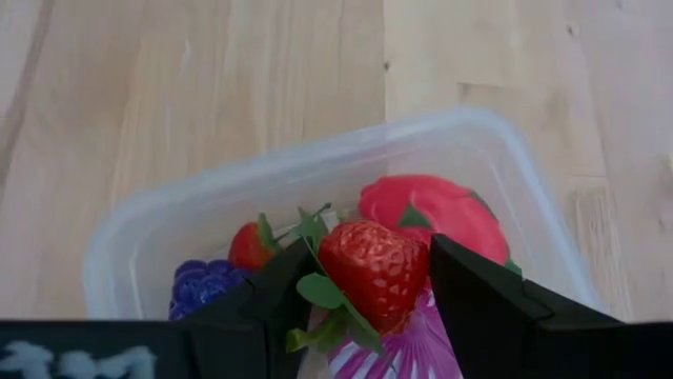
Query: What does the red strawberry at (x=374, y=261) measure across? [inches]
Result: 1.1 inches wide.
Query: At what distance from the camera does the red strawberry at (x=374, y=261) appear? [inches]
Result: Roughly 3.4 inches.
